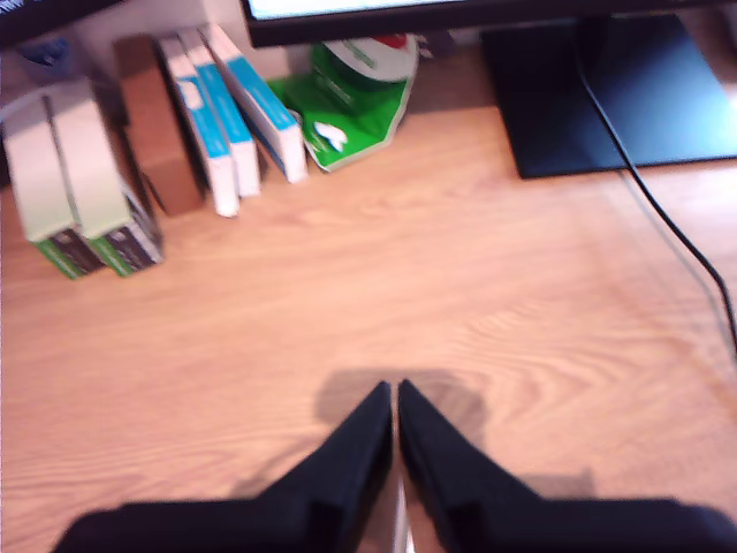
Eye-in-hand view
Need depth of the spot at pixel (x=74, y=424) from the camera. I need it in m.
0.316 m
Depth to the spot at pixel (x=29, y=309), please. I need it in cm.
35.7 cm
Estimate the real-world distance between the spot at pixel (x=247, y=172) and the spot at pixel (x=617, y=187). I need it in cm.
27.9 cm
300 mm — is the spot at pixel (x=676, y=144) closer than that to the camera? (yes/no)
no
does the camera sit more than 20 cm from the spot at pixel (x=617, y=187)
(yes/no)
yes
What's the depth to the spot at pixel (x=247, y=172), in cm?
38.3 cm
